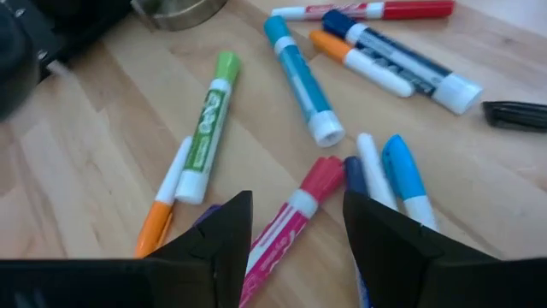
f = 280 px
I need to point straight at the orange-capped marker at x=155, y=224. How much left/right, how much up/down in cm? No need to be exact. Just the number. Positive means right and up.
(-9, -5)
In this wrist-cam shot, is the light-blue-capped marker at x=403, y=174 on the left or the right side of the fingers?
right
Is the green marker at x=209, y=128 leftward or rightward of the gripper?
left
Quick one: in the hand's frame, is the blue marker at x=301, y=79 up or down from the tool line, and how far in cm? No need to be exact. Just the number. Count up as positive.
4
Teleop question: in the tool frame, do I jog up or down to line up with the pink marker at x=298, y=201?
down
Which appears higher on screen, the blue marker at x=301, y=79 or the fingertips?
the blue marker at x=301, y=79
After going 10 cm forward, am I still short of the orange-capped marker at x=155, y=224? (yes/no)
no
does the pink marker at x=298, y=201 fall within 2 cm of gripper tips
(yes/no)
no
